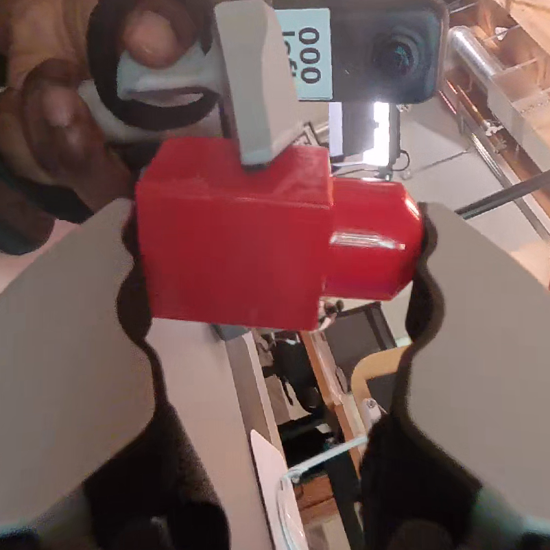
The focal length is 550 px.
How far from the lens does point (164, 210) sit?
0.11 meters

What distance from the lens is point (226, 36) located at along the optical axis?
0.410 ft

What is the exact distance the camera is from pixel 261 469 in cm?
70.7

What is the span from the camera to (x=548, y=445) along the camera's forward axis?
0.235 ft

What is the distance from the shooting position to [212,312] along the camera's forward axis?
12.3 centimetres

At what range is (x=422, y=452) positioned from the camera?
0.07m

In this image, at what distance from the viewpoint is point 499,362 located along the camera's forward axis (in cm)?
8.3

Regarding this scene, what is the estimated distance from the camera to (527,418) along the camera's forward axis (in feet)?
0.25

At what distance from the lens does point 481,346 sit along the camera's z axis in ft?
0.28
